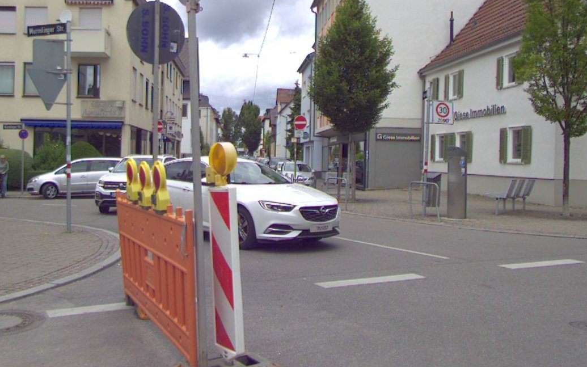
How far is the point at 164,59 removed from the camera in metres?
5.37

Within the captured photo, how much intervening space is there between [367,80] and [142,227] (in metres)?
15.1

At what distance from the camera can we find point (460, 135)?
2450 cm

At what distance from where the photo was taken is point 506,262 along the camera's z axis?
8118 millimetres

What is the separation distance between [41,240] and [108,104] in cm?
2045

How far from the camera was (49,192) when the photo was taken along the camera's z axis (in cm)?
2078

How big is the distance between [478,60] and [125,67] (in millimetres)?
16810

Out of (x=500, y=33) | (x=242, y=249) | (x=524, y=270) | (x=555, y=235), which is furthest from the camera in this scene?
(x=500, y=33)

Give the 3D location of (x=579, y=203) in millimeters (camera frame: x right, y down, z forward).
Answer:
(8294, 524, 17751)

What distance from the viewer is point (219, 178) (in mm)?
3618

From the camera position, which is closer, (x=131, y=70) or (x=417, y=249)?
(x=417, y=249)

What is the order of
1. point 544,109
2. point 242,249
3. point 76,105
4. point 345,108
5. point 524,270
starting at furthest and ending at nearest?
1. point 76,105
2. point 345,108
3. point 544,109
4. point 242,249
5. point 524,270

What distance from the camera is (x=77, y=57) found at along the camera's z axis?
27679 mm

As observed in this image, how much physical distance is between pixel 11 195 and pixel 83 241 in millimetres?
13245

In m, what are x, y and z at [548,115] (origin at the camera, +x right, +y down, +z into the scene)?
(6.63, -1.76, 15.64)

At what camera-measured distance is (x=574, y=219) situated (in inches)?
536

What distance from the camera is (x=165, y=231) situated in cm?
382

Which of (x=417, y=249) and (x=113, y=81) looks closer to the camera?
(x=417, y=249)

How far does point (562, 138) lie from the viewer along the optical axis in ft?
50.7

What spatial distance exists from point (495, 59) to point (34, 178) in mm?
17714

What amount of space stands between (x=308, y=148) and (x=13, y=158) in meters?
26.2

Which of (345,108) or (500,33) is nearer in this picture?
(345,108)

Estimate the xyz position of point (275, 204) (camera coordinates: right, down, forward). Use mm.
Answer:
(-301, 303, 8652)
